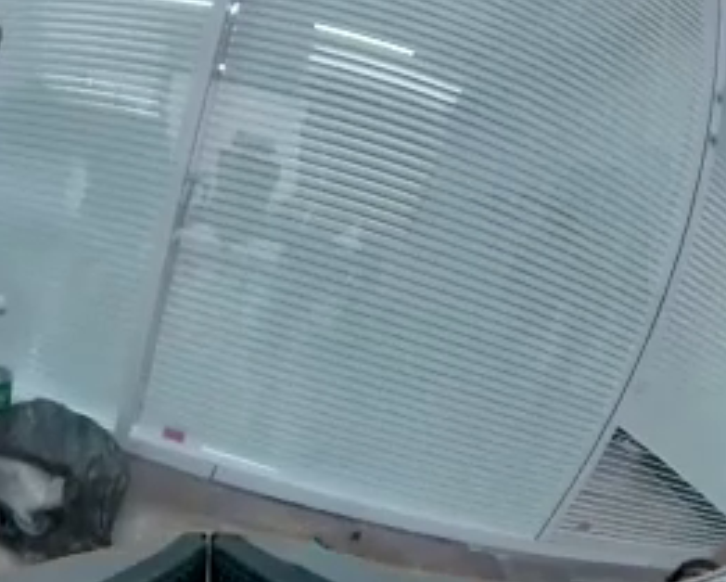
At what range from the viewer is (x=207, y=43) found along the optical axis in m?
0.691

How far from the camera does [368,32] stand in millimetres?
762

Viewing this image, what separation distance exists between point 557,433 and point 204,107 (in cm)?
104.0

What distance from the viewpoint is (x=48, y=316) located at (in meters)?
0.716

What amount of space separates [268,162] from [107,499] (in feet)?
2.305

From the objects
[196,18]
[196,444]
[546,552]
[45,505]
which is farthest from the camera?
[546,552]

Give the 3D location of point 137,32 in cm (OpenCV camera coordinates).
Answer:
(-38.6, -51.1, 66.0)

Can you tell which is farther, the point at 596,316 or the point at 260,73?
the point at 596,316

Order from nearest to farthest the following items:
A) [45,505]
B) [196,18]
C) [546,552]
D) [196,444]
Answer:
[45,505], [196,18], [196,444], [546,552]

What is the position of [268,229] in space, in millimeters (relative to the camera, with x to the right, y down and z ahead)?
(-175, -120, 794)

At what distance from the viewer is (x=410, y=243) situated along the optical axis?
84.9cm

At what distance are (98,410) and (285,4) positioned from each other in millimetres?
934

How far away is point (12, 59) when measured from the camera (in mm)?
606

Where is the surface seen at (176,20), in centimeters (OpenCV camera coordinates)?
(-30.9, -52.2, 67.3)

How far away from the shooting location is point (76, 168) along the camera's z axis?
0.679 meters

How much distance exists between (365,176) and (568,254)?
0.455 metres

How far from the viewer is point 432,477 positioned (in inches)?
37.79

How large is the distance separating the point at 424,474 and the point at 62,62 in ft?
3.875

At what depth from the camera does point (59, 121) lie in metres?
0.655

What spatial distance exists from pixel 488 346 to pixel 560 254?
0.240 m

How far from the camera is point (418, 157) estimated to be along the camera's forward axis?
822 millimetres

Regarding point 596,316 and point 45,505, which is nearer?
point 45,505
